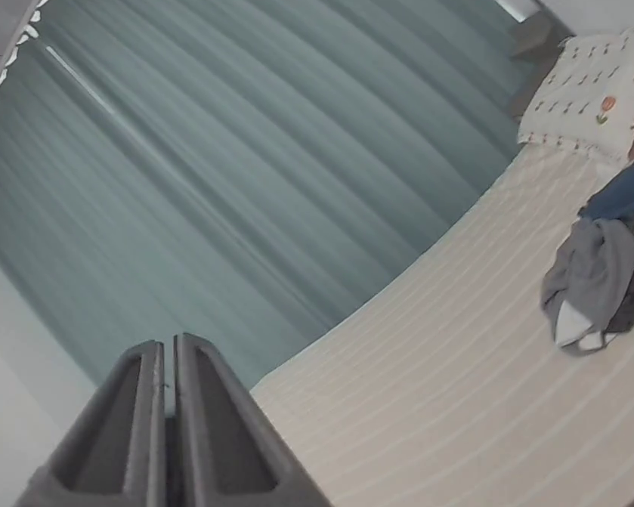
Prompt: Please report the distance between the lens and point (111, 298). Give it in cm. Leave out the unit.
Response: 231.2

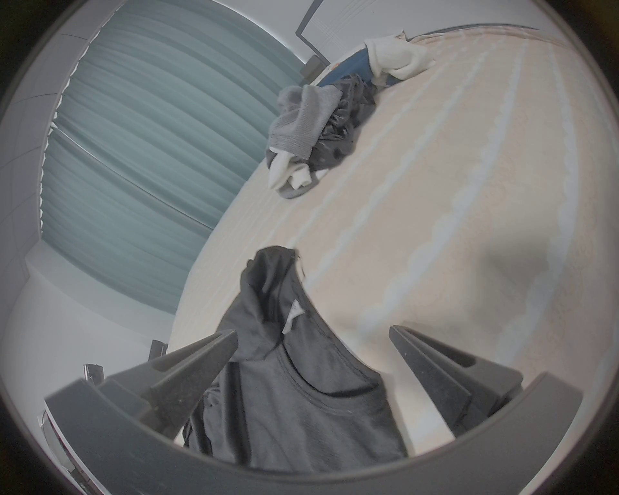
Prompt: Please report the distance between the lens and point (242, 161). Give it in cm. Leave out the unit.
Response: 128.7

